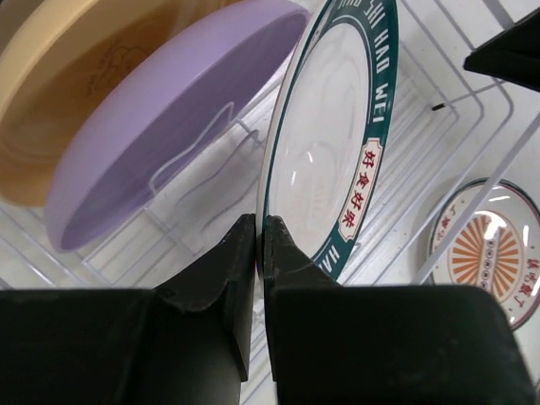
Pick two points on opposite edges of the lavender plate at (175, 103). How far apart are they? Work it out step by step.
Physical span ≈ 15.8 cm
Edge pixels: (46, 226), (283, 0)
Span in the image = √((283 − 46)² + (226 − 0)²) = 327 px
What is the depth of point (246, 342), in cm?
10.5
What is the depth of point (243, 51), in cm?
17.3
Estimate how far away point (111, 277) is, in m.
0.310
